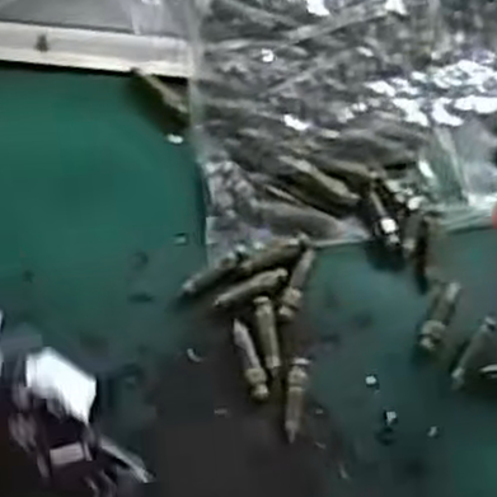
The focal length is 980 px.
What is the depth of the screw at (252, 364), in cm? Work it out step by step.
Endpoints: (234, 318), (264, 400)
Actual size: about 3.1 cm
Apparent size = sqrt((264 - 234)^2 + (400 - 318)^2) = 87 px
Distance = focal length * actual size / apparent size = 980 * 3.1 / 87 = 34.9 cm
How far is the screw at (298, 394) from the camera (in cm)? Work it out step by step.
Endpoints: (298, 356), (293, 441)
Actual size: about 3.0 cm
Apparent size = sqrt((298 - 293)^2 + (441 - 356)^2) = 85 px
Distance = focal length * actual size / apparent size = 980 * 3.0 / 85 = 34.6 cm
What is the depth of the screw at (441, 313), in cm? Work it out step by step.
Endpoints: (453, 281), (424, 352)
Actual size: about 2.8 cm
Apparent size = sqrt((453 - 424)^2 + (352 - 281)^2) = 77 px
Distance = focal length * actual size / apparent size = 980 * 2.8 / 77 = 35.6 cm
